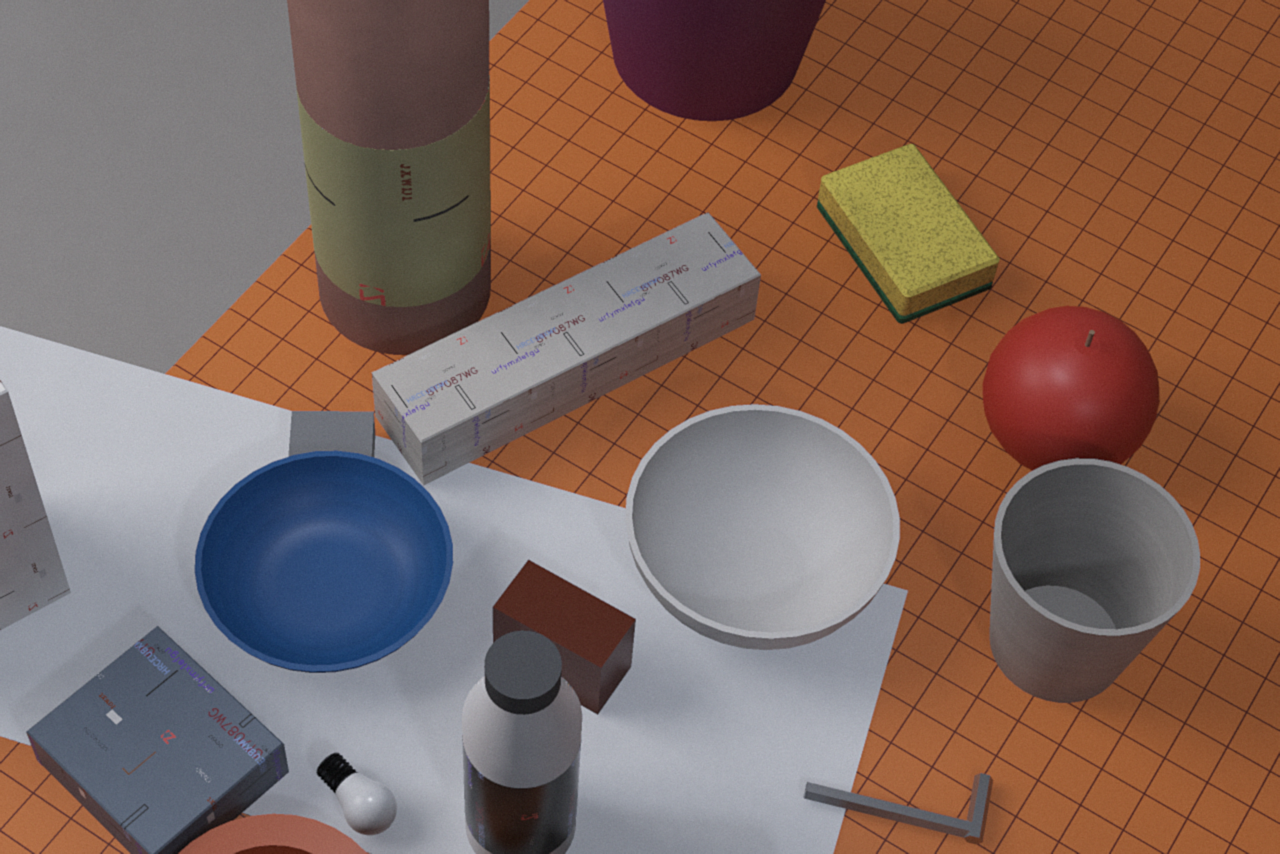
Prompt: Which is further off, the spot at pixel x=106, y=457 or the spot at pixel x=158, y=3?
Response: the spot at pixel x=158, y=3

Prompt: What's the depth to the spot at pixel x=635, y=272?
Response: 112.7 cm

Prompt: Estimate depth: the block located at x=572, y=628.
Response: 100.5 cm

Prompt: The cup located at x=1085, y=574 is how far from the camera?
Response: 106.7 cm

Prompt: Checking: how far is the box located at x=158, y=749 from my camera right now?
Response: 97.9 cm

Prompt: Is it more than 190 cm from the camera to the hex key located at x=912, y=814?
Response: no

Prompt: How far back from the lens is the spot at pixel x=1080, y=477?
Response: 102.2 cm

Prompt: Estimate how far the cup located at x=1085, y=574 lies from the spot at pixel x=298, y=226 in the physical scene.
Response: 114.7 cm

